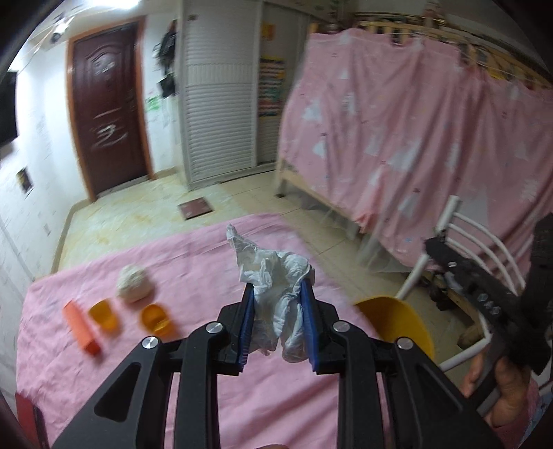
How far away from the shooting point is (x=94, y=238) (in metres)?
1.36

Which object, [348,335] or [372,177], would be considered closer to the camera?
[348,335]

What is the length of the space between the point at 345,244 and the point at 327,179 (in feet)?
1.60

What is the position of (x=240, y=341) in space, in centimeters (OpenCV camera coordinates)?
(-1.4, 4.0, 7.3)

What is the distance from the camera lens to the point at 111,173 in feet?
6.07

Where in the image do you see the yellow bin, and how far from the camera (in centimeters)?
(397, 321), 41.0 centimeters

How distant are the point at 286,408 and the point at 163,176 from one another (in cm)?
266.2

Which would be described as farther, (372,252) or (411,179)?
(372,252)

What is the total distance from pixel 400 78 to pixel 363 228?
0.96 meters

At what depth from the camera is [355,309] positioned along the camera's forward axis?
0.26m

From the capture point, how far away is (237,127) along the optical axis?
1.90 m

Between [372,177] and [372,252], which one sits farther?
[372,252]

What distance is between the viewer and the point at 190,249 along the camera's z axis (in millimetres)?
315

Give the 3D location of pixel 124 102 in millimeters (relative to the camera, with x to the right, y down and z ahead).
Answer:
(-1683, -1469, 1534)

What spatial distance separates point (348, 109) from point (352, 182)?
0.50 m

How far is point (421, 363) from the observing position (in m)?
0.05

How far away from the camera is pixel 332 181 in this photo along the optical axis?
4.577 ft

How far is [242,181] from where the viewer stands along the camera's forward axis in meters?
2.19

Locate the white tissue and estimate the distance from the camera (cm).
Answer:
(273, 273), 12.0 cm
